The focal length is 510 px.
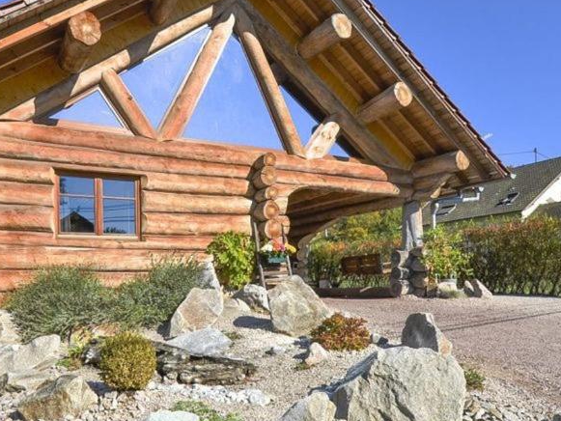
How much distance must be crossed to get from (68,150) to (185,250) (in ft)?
8.96

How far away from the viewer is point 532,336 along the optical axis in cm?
798

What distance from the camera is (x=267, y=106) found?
10858mm

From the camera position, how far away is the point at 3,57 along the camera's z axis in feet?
25.1

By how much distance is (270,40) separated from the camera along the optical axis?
430 inches

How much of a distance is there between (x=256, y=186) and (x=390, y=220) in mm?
24798

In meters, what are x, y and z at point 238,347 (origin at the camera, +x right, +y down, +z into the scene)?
(-0.56, 1.80, 6.57)

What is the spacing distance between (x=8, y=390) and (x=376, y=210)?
10517 mm

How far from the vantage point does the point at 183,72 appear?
9.89 metres

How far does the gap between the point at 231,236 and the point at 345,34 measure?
446 centimetres

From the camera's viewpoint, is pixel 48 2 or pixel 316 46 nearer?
pixel 48 2

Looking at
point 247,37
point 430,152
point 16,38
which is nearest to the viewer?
point 16,38

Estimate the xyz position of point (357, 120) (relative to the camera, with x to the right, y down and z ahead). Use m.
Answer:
(1.74, -2.04, 11.84)

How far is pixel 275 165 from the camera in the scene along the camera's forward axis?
10.5 metres

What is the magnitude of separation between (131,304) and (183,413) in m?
3.60

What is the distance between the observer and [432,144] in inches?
484

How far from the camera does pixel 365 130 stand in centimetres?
1203

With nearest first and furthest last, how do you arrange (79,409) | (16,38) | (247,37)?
(79,409)
(16,38)
(247,37)

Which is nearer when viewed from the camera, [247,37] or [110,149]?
[110,149]

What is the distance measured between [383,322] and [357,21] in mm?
5879

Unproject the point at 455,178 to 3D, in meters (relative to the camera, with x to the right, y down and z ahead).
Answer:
(4.33, -0.78, 12.99)

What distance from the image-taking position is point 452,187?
13.2 m

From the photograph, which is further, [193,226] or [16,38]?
[193,226]
